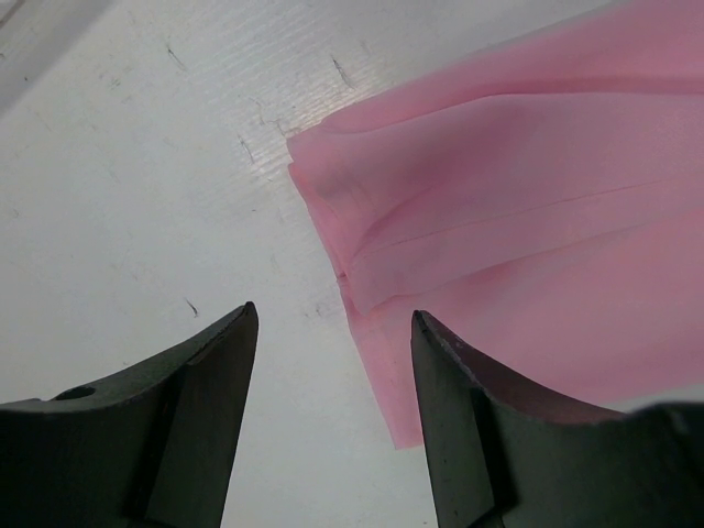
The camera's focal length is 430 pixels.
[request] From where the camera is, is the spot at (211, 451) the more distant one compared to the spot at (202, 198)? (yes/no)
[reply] no
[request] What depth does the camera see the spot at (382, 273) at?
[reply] 25.0 cm
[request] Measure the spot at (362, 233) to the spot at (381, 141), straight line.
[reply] 5.1 cm
